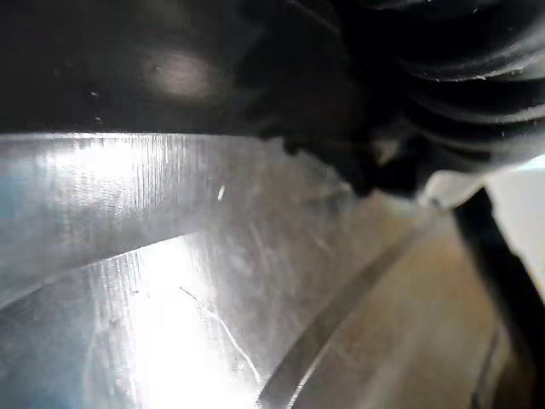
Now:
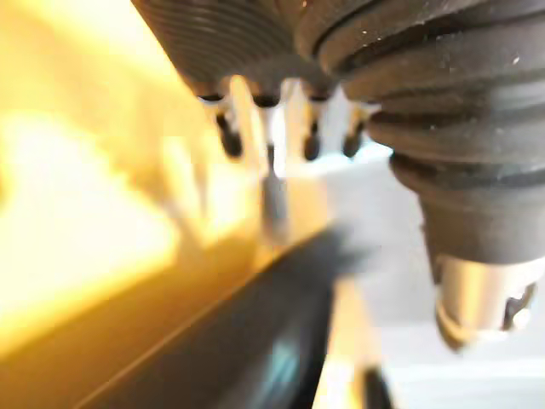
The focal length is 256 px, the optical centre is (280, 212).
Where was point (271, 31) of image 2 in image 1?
moved
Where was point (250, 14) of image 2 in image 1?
moved
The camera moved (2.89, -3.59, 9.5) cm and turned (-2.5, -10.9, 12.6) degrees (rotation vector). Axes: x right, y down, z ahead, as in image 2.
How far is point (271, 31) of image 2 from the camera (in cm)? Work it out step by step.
In image 1: it moved, so can't triangulate
Depth by eye ≈ 7.2 cm
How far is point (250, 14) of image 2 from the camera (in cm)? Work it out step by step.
In image 1: it moved, so can't triangulate
Depth by eye ≈ 6.9 cm
